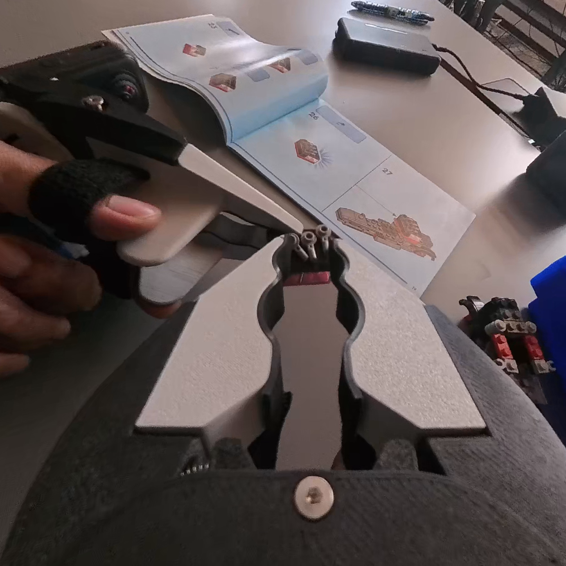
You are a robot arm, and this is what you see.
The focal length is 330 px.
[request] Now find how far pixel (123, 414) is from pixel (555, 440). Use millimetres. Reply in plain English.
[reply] Best guess: 85 mm.
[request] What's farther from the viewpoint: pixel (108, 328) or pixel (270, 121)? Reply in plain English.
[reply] Pixel (270, 121) is further away.
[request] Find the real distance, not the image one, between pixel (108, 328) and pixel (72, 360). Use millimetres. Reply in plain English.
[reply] Looks like 22 mm.
